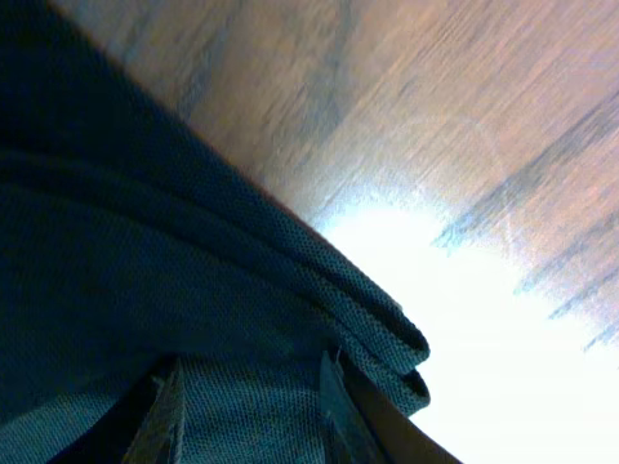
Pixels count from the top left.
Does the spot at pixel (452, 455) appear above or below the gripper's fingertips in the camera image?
below
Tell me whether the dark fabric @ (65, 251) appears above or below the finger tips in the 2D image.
above
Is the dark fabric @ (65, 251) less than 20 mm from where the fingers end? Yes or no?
no
